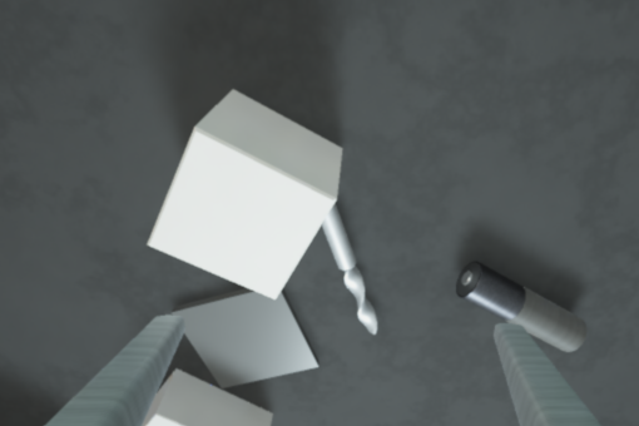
Question: relative position of the tile near <247, 336> wrt fingertips in gripper coords
Roughly is fine. Spell it out.
Answer: Left five centimetres, down eight centimetres and forward eight centimetres

Question: If the end effector should aim straight at the block near <248, 194>, what in-plane move is needed? Roughly is fine. Spell it out.
Answer: Left three centimetres and up two centimetres

Question: Is the drill bit near <348, 264> within 1.8 centimetres of the gripper's line of approach? Yes or no?
Answer: No

Question: By how much should the gripper move forward to bring its tips level with the battery near <520, 306>? Roughly is fine. Spell it out.
Answer: Seven centimetres

Question: Where's the battery near <520, 306> relative to the claw, left or right?
Answer: Right

Question: Would the block near <248, 194> remain out ahead of the end effector after it moves 7.3 centimetres forward? Yes or no?
Answer: No

